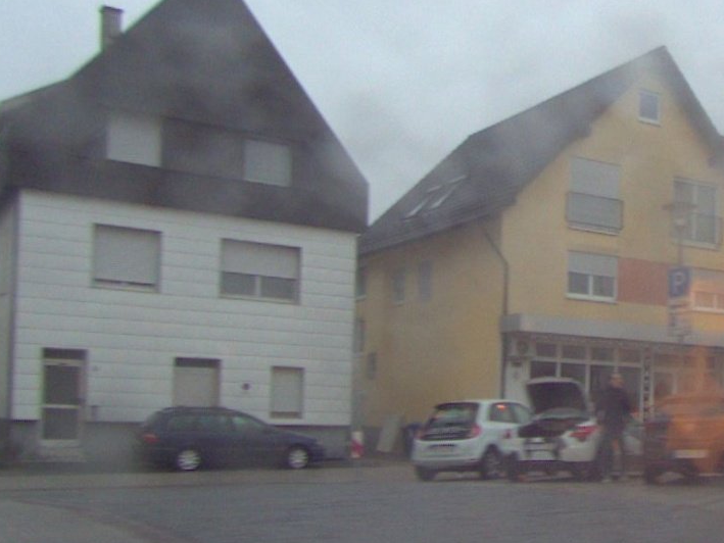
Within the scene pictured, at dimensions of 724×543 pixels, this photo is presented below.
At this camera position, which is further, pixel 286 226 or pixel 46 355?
pixel 286 226

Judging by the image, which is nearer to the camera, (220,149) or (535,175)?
(220,149)

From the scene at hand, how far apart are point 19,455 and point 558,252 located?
51.5 feet

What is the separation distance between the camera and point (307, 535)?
8.27 metres

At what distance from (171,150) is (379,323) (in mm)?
11638

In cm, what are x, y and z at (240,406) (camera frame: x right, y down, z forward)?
(-290, 321, 2552)

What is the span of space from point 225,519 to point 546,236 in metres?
22.8

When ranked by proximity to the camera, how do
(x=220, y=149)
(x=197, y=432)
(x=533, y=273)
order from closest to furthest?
(x=197, y=432) → (x=220, y=149) → (x=533, y=273)

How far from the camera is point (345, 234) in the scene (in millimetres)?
29628

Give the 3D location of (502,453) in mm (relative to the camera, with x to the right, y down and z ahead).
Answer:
(2339, 2927, 16629)

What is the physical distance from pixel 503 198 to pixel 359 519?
21825mm

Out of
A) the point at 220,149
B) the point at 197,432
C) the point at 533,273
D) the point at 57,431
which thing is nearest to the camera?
the point at 197,432

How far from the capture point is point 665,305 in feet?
66.7

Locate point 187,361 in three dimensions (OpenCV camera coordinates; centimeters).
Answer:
(-448, 233, 2779)

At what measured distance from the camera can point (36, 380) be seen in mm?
26184

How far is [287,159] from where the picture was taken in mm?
29349

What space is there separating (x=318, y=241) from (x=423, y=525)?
20.6 m

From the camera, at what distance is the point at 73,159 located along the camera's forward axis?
87.4 feet

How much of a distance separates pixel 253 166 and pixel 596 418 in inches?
616

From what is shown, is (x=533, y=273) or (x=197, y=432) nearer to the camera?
(x=197, y=432)

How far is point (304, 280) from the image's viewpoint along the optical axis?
29.0m

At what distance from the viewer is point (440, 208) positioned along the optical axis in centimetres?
3286

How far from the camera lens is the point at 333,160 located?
2955 centimetres
